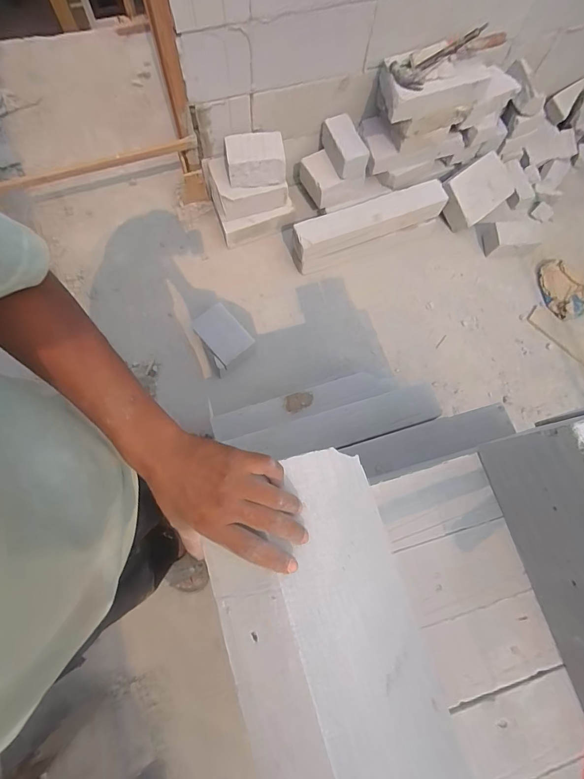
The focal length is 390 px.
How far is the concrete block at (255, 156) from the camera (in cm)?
138.5
